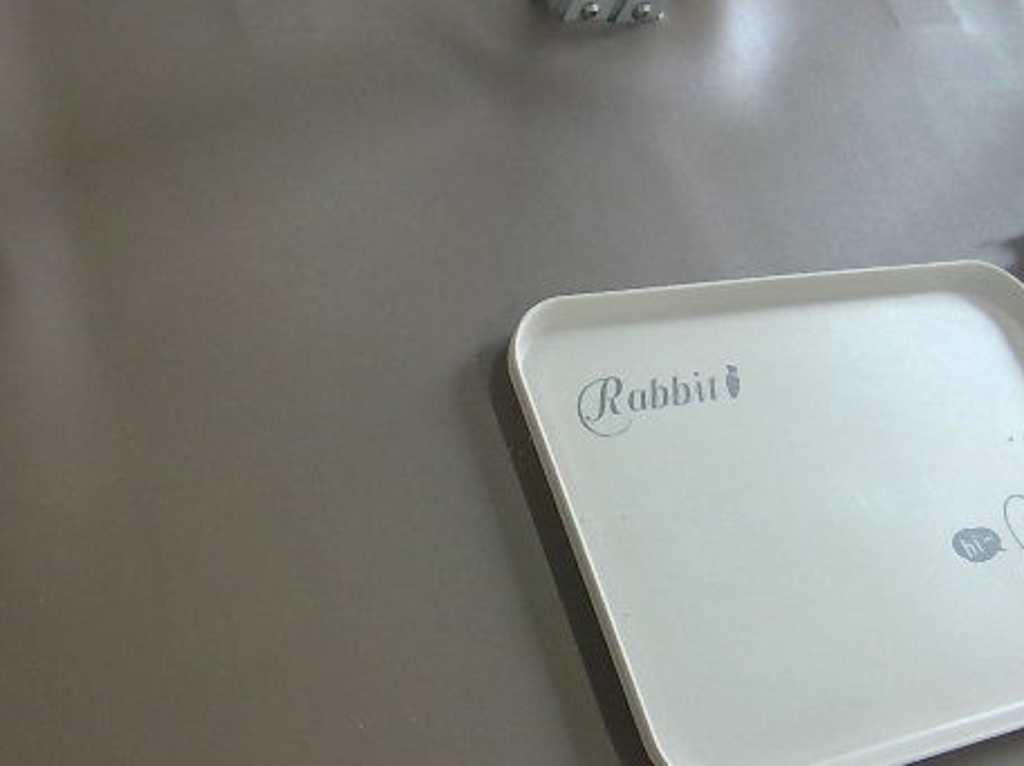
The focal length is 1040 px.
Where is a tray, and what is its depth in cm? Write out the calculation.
Position in the image: (814, 473)
Endpoints: (766, 281), (916, 757)
Size in the image = sqrt((916 - 766)^2 + (757 - 281)^2) = 499 px
Real size ≈ 22.4 cm
Depth = focal length * real size / size in the image = 1040 * 22.4 / 499 = 46.7 cm
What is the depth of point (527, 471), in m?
0.424
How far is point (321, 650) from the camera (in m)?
0.371
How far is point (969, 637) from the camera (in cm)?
44.6
